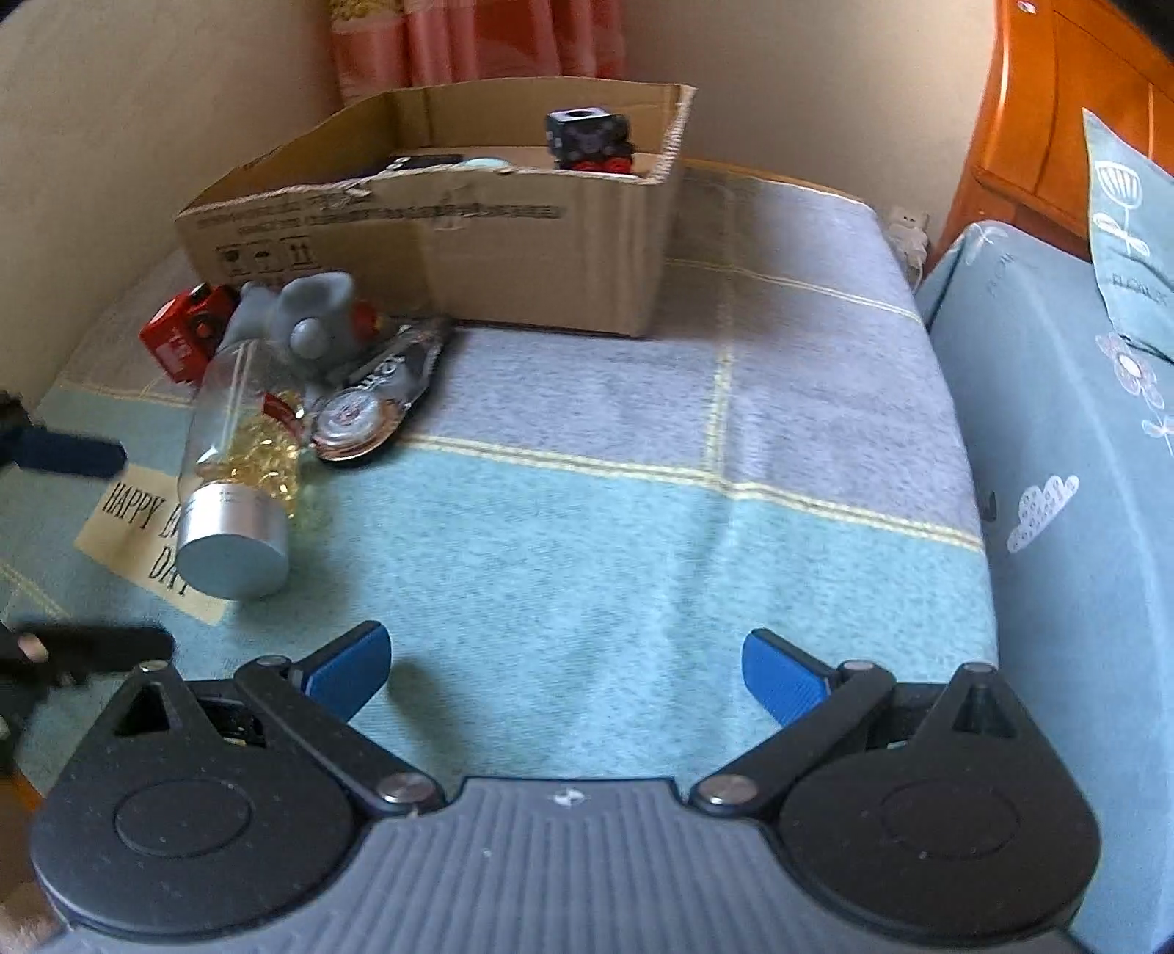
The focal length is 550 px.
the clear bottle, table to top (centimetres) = 4.0
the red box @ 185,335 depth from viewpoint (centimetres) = 20.2
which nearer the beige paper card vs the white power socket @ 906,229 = beige paper card
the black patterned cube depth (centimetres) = 27.4
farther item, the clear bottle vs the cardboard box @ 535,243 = cardboard box
